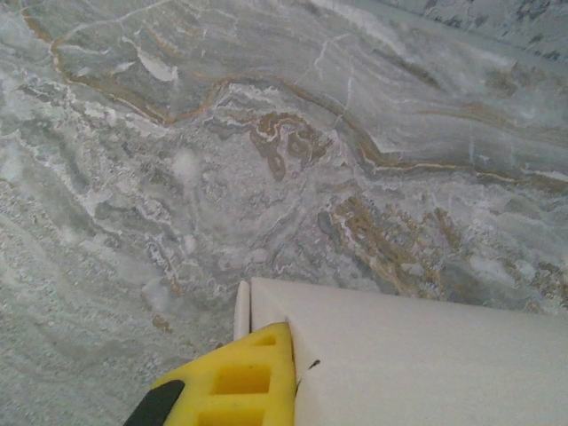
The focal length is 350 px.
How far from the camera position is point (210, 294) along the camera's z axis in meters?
0.193

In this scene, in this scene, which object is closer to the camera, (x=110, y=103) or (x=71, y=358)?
(x=71, y=358)

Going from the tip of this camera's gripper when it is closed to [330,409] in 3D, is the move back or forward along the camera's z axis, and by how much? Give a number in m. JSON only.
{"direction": "back", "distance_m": 0.036}

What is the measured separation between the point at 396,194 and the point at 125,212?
173mm

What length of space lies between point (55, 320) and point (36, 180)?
0.076 meters

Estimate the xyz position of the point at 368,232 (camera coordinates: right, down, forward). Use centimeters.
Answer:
(5.3, 1.2, 22.8)

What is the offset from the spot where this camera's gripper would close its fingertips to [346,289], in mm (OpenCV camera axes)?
(31, 7, 98)

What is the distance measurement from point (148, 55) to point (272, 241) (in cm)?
14.4

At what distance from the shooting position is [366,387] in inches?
2.38

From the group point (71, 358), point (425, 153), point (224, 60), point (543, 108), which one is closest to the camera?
point (71, 358)

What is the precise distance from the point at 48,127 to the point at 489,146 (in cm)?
30.7

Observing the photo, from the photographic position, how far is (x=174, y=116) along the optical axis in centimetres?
21.6

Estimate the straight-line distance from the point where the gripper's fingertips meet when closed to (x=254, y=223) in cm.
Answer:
12.3

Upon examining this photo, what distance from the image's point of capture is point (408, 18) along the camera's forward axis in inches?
11.58

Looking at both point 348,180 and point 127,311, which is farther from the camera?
point 348,180

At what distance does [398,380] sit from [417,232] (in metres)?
0.188

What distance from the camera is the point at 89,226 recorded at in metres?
0.187

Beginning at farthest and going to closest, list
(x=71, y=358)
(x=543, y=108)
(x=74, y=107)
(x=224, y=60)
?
(x=543, y=108), (x=224, y=60), (x=74, y=107), (x=71, y=358)

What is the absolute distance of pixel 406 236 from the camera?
23.4 cm

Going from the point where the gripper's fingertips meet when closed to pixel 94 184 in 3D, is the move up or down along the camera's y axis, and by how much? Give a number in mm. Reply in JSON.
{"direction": "up", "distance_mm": 51}

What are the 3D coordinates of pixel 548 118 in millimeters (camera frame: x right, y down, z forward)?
(228, -83, 302)

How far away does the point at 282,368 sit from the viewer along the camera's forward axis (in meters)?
0.067

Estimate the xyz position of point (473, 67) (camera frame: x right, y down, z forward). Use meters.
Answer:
(0.159, -0.126, 0.296)

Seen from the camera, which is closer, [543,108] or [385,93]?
[385,93]

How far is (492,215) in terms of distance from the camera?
0.257 m

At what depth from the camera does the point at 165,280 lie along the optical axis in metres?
0.189
